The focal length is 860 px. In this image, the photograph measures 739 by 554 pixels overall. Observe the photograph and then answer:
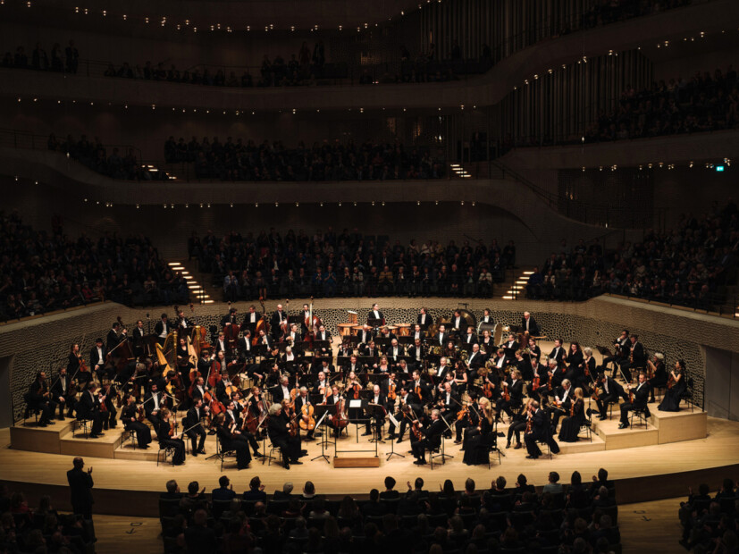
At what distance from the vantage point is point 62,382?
2019 cm

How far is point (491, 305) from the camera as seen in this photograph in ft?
92.5

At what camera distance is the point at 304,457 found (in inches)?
720

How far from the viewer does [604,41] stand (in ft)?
93.7

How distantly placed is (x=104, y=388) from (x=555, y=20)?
70.8ft

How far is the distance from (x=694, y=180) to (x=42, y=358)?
68.6 feet

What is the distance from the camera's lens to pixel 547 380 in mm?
20284

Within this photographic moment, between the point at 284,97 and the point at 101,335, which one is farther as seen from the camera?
the point at 284,97

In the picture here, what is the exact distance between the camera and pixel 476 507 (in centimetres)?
1375

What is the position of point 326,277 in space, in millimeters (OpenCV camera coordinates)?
(-1450, 16, 29182)

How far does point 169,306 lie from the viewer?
90.2 ft

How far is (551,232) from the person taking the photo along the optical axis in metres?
31.3

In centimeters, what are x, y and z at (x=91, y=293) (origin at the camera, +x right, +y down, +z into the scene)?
(-823, 49, 2559)

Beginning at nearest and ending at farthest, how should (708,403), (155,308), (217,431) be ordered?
1. (217,431)
2. (708,403)
3. (155,308)

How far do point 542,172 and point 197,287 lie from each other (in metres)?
13.4

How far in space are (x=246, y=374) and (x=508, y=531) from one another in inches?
458

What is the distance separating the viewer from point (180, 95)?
33.6m

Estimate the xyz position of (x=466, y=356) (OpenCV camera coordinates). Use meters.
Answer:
(2.58, 2.14, 23.05)

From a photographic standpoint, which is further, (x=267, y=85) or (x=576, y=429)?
(x=267, y=85)

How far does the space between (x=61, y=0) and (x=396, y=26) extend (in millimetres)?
13734

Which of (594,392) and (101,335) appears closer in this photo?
(594,392)

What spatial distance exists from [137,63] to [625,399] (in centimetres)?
2532

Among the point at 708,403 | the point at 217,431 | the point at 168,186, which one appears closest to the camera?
the point at 217,431
